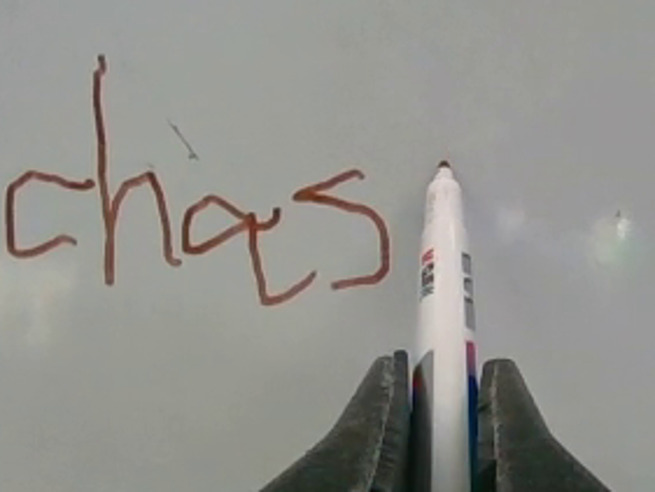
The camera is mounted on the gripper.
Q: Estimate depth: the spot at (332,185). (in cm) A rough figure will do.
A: 22 cm
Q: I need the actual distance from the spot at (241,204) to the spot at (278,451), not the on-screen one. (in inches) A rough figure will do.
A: 3 in
